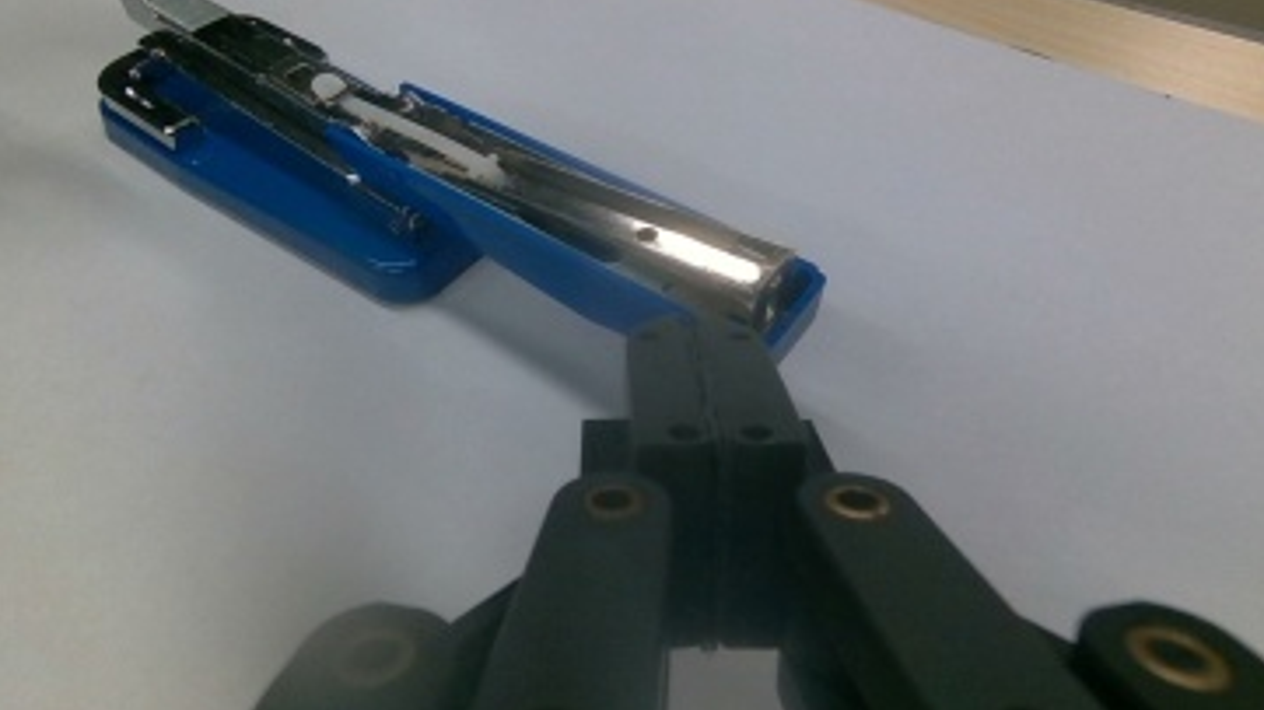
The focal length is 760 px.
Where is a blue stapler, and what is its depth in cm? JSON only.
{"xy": [390, 183], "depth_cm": 17.1}
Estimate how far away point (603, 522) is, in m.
0.07
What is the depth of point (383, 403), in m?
0.16
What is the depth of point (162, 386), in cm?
16.3
